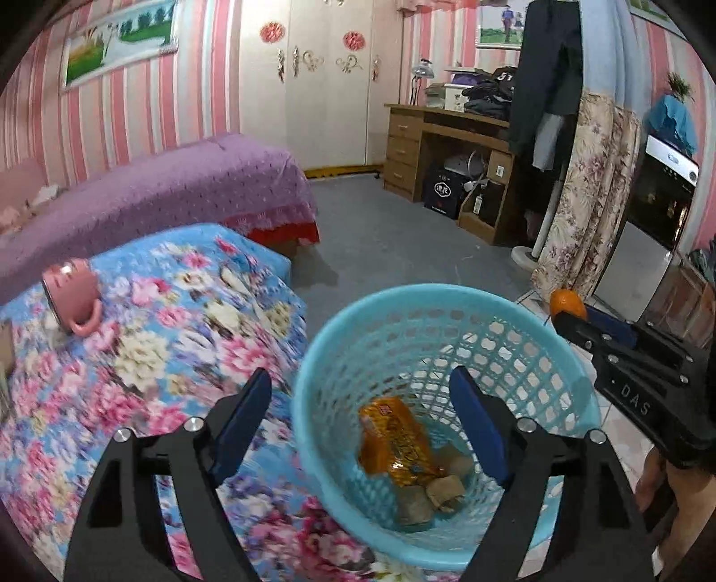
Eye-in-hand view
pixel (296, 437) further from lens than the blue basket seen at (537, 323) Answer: No
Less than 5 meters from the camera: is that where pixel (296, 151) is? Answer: Yes
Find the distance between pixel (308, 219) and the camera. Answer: Around 1.0 meters
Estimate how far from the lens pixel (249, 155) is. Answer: Around 0.9 meters
